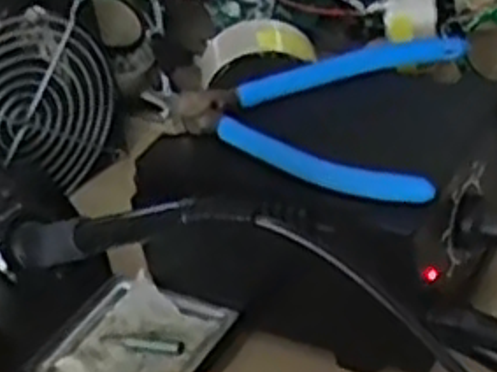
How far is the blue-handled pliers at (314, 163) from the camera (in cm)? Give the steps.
Edge pixels: (214, 130), (466, 42)
Physical span parallel to the image plane ≈ 11.7 cm
Span in pixels = √((466 − 214)² + (130 − 42)²) = 267 px
Focal length ≈ 990 px
Distance = focal length × physical span ÷ span in pixels = 990 × 11.7 ÷ 267 = 43.4 cm
